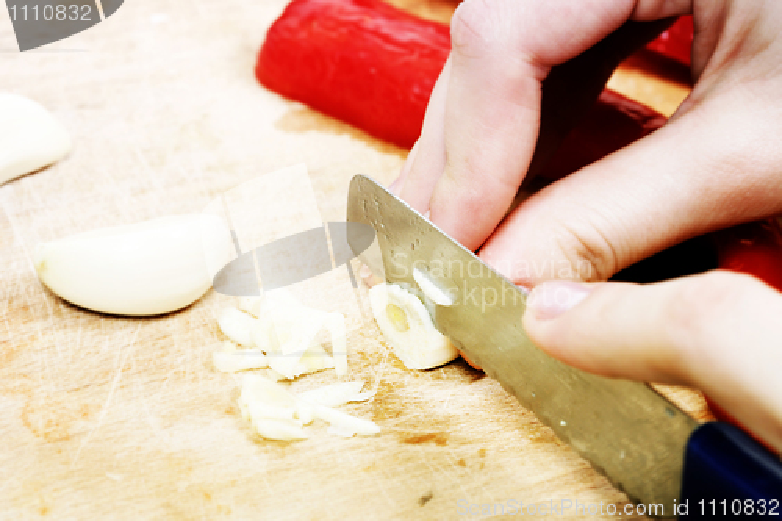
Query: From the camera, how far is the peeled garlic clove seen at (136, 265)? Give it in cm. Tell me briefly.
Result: Close to 14.1 centimetres.
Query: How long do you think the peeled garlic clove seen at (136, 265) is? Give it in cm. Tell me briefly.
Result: I'd guess 3.3 centimetres.
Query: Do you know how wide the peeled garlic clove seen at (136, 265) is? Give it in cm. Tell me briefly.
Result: About 1.5 centimetres, judging by the image.
